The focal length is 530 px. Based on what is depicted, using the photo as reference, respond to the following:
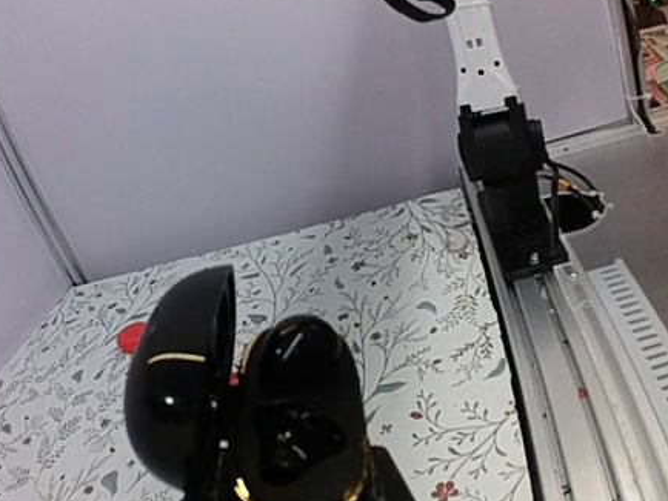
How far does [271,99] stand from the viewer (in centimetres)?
74.1

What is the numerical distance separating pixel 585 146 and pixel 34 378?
83.0 centimetres

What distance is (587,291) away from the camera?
44.0 cm

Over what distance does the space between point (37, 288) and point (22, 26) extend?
1.523ft

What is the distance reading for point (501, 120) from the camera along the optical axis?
1.566 ft

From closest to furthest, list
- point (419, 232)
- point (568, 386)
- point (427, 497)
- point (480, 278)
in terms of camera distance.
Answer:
point (427, 497)
point (568, 386)
point (480, 278)
point (419, 232)

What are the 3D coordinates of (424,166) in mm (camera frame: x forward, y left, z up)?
(770, -135, 124)

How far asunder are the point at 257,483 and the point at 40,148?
3.049 ft

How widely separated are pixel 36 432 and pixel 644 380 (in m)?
0.608

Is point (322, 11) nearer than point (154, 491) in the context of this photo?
No

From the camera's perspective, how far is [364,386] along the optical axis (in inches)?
17.57

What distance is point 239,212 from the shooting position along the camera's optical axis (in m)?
0.842

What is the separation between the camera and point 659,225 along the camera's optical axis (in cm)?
47.7

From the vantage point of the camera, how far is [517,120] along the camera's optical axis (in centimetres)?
47.2

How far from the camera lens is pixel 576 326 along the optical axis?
1.348 feet

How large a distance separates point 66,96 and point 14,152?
0.552ft

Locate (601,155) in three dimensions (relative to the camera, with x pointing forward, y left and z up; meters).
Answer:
(0.643, -0.364, 0.121)

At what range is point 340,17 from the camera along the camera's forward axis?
67.2 centimetres

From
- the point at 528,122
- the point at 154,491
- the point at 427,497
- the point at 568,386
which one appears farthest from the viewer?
the point at 528,122

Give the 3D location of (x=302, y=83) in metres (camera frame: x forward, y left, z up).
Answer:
(0.725, 0.044, 0.239)

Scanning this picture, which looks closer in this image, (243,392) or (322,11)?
(243,392)

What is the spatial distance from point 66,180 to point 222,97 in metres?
0.343

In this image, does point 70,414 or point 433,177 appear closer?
point 70,414
